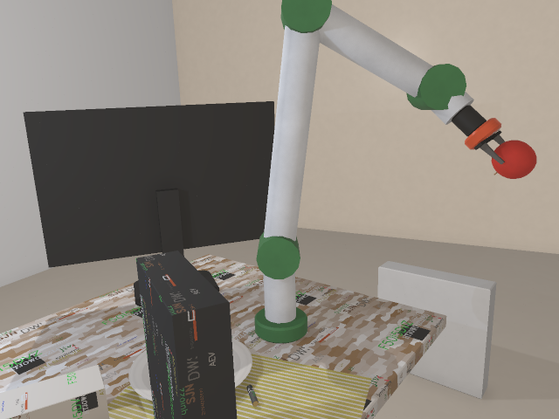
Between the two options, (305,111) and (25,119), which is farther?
(25,119)

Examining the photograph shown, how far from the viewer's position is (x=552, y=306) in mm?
2485

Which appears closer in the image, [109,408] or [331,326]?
[109,408]

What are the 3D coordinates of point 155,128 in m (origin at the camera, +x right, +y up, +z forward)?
(-0.311, 0.203, 1.048)

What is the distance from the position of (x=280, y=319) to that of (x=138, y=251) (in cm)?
44.5

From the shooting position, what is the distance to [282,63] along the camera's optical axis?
78.7 centimetres

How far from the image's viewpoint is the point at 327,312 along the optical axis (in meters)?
1.003

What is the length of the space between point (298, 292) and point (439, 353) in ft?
3.225

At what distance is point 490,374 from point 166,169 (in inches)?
65.05

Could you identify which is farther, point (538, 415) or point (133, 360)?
point (538, 415)

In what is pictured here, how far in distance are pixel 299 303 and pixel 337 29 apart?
2.048ft

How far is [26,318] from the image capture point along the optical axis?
8.071ft

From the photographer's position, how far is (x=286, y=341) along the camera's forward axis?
0.867 metres

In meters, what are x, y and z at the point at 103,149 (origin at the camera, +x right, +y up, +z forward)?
(-0.431, 0.147, 1.014)

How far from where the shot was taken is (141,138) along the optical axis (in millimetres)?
1041

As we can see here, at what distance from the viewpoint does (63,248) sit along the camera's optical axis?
1025 mm

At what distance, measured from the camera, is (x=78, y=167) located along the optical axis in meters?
1.001
